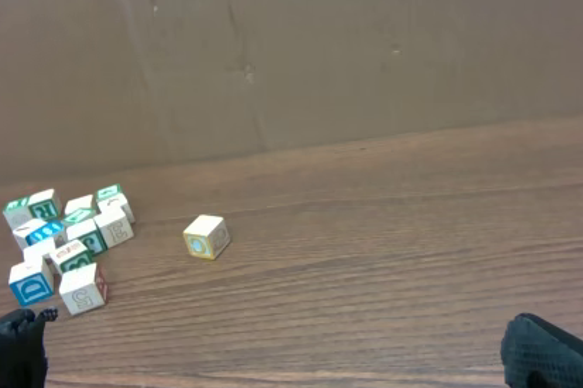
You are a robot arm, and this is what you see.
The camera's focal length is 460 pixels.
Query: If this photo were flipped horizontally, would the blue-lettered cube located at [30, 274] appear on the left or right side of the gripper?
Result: right
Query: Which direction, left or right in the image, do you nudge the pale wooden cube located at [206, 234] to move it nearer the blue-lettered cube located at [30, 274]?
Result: left
